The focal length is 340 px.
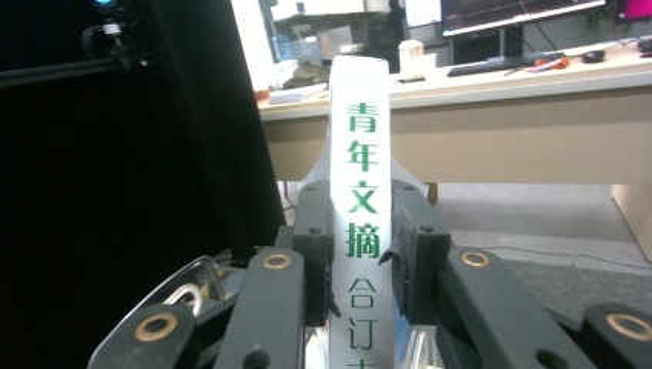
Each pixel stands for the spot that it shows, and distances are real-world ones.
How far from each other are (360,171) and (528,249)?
162.5cm

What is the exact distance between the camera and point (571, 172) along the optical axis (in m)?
1.216

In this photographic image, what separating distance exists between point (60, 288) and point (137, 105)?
63.9 centimetres

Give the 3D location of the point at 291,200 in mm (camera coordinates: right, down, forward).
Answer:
(-240, 110, 2363)

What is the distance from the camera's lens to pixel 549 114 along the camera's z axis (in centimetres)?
114.9

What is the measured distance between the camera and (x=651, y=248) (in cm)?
124.8

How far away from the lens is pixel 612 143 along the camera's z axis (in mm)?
1120

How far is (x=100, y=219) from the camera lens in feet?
3.613

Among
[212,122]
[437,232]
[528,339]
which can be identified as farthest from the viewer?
[212,122]

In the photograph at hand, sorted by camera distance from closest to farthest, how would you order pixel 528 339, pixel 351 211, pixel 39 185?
pixel 528 339 < pixel 351 211 < pixel 39 185

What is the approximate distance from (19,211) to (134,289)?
465mm

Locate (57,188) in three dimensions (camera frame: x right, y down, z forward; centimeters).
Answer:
(-79.6, 1.0, 98.6)

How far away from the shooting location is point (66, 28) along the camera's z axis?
39.68 inches

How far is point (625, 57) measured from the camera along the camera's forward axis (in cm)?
108.9

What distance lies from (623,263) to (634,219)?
24.4cm

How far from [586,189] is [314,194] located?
2.166 meters

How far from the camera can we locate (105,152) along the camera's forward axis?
43.35 inches

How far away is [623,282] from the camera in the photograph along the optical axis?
1194 mm

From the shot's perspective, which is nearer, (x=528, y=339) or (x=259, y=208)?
(x=528, y=339)

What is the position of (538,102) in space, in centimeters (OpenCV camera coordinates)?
(73.6, -28.6, 114.4)

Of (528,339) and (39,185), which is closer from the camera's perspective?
(528,339)

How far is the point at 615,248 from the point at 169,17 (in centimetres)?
192.6

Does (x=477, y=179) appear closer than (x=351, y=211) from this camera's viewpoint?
No
